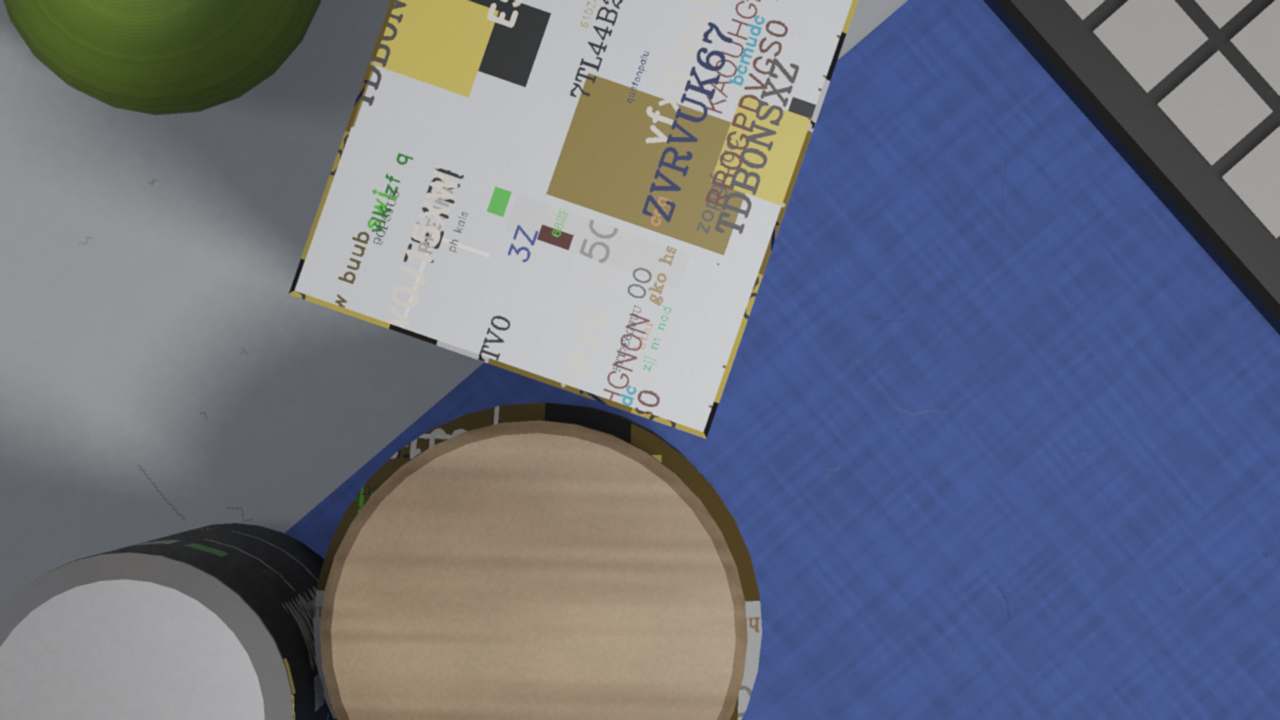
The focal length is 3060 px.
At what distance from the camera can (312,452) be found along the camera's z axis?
615 millimetres

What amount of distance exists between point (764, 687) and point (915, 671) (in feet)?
0.100

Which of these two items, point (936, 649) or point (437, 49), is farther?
point (936, 649)

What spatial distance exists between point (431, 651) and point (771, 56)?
4.51 inches

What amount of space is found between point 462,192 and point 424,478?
6.4 centimetres

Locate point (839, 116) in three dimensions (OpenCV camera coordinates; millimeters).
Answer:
(40, -49, 615)

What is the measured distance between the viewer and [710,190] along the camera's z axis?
1.467 feet

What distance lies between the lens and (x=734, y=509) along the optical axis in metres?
0.614

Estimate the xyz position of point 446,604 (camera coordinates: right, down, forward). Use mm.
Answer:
(-31, 39, 493)

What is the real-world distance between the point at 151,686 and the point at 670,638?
0.272ft

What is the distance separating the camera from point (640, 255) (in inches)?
17.60

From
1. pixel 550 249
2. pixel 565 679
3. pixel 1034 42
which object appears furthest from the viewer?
pixel 1034 42

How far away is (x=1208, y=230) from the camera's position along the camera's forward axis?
23.68 inches

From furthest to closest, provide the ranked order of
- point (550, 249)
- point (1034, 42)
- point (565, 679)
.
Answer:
point (1034, 42)
point (565, 679)
point (550, 249)

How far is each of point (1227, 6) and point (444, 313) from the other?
21.8 cm

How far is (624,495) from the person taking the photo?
0.493 metres

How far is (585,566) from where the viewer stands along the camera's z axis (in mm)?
493

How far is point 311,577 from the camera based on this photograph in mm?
572

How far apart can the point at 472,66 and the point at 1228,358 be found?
0.224m

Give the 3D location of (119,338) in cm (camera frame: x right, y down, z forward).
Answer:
(-10.5, -0.4, 61.5)

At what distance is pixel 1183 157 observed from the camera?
601 millimetres
